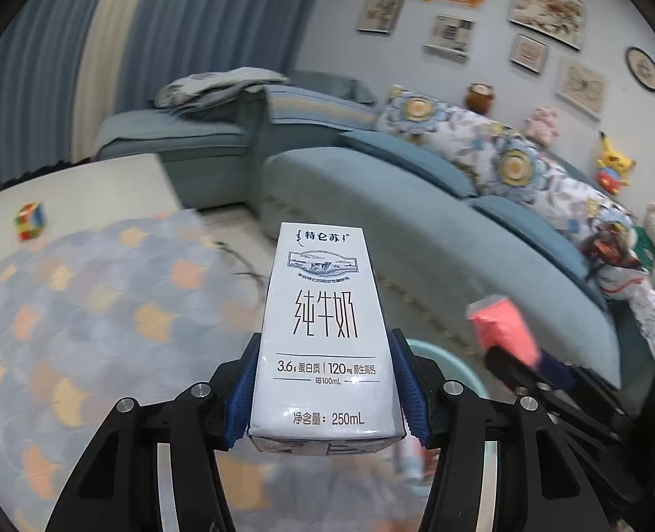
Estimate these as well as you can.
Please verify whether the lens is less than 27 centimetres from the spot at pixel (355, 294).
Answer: yes
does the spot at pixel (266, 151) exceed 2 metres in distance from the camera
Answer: no
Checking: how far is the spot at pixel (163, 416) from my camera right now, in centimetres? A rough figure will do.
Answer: 6 centimetres
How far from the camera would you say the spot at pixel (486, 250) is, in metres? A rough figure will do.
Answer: 0.65 metres
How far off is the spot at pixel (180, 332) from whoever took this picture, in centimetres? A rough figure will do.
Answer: 26 centimetres
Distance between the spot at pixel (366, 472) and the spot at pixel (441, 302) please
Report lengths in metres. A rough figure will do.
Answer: 0.57 metres
